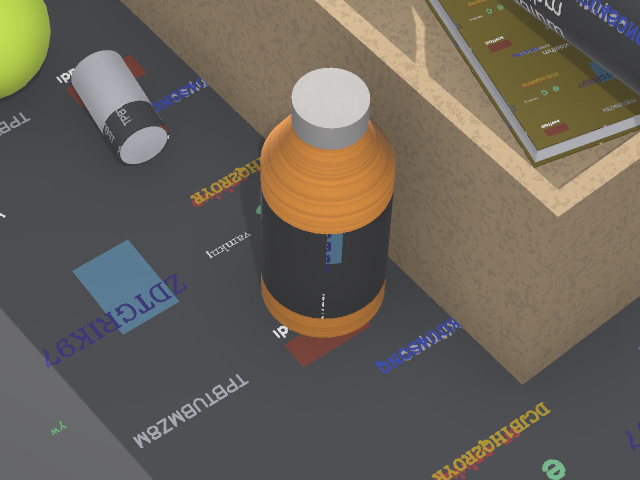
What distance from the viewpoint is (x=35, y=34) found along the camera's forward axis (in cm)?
84.7

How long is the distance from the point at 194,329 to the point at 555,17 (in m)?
0.21

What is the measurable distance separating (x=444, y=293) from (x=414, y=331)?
0.068 feet

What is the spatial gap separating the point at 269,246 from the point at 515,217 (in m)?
0.11

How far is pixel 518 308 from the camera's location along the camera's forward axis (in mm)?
761

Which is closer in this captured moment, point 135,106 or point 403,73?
point 403,73

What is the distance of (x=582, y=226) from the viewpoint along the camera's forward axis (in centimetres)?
72.0

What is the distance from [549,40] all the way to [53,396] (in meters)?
0.29

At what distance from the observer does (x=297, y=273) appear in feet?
2.53

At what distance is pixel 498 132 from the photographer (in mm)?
870

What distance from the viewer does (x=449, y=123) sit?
0.72m

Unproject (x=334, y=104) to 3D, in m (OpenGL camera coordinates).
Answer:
(0.006, 0.051, -0.716)

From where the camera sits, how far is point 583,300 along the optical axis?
2.549 feet

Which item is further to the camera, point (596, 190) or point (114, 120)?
point (114, 120)

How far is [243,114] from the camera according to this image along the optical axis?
0.87m

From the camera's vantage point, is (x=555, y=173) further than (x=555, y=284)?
Yes

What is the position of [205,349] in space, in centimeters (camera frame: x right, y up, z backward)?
(-4.9, -4.7, -80.2)
